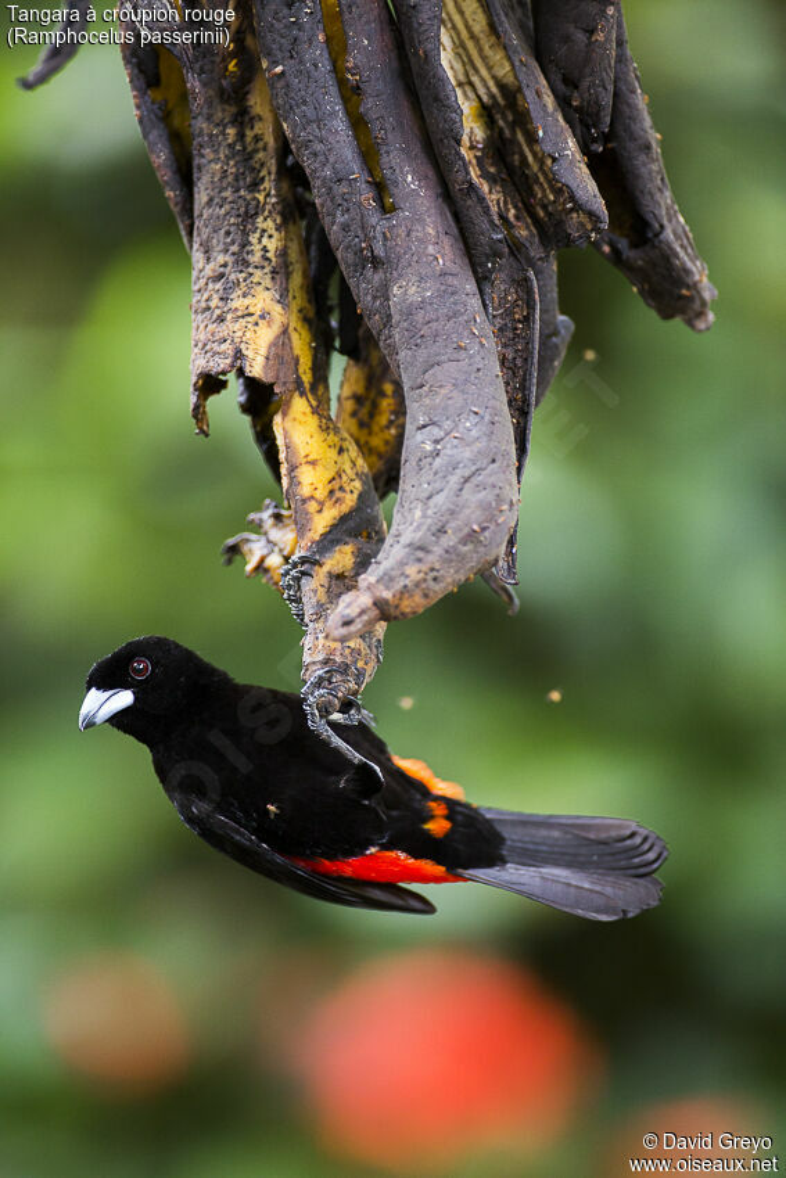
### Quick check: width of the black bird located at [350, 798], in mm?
about 46mm

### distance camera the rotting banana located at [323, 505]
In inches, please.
about 15.7in

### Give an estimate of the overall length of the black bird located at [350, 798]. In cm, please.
about 16.1cm

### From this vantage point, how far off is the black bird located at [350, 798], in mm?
about 433mm

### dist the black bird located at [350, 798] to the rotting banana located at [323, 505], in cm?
about 8.1cm

